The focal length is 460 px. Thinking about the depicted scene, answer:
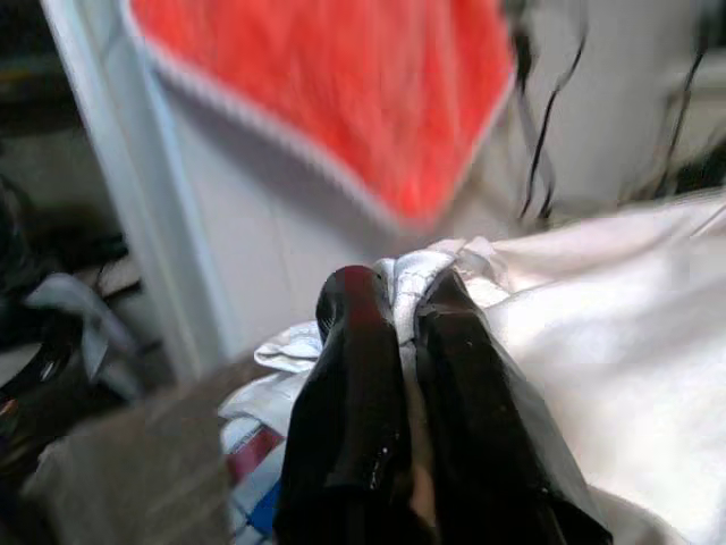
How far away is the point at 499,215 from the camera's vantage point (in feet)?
1.59

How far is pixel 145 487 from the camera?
27.4cm

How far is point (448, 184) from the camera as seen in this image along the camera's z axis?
0.34 meters

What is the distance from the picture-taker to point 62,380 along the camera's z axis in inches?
19.37

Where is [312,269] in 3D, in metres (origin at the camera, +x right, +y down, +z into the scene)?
(-0.042, 0.001, 0.376)

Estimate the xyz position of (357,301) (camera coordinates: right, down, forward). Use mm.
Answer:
(-1, 6, 83)

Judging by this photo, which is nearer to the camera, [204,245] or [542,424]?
[542,424]

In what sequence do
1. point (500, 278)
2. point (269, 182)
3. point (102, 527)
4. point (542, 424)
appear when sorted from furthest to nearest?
point (269, 182) → point (102, 527) → point (500, 278) → point (542, 424)

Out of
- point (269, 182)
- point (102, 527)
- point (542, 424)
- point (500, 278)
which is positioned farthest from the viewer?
point (269, 182)

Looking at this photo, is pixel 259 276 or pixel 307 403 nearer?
pixel 307 403

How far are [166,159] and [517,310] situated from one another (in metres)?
0.28

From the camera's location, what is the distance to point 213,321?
1.178 feet

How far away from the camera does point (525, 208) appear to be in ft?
1.66

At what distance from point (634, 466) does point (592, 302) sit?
3.4cm

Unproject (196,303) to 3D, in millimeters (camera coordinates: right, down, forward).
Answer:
(-135, 29, 371)

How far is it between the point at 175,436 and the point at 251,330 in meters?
0.10

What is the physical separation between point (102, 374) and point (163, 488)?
0.936ft

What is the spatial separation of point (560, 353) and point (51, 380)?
1.828ft

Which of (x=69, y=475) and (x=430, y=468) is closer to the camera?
(x=430, y=468)

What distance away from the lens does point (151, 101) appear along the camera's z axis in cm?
28.2

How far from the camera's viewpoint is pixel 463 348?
0.07 metres

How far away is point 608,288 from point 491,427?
0.06m

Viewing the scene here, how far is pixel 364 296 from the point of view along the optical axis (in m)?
0.08
